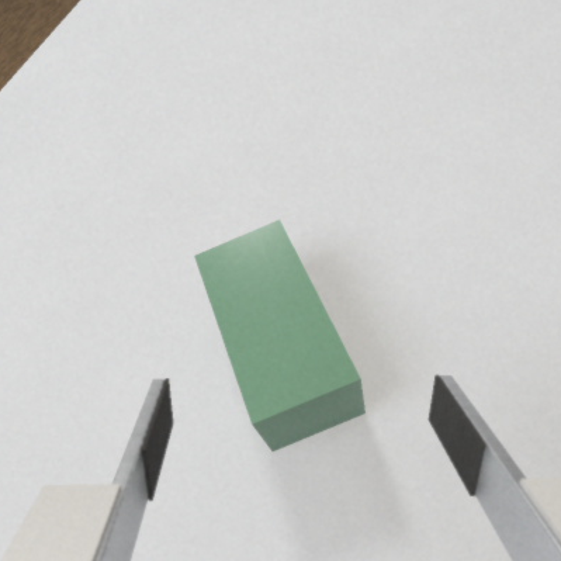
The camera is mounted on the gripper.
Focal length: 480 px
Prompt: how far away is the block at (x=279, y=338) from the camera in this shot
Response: 18.2 centimeters or so.

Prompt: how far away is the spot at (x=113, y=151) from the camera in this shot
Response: 33.1 centimeters or so.

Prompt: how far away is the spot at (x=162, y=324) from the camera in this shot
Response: 24.0 centimeters or so.

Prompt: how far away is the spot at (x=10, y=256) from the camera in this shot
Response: 29.2 centimeters or so.

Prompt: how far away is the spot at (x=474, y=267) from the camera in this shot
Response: 22.4 centimeters or so.

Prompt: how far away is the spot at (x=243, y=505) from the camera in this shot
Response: 18.2 centimeters or so.

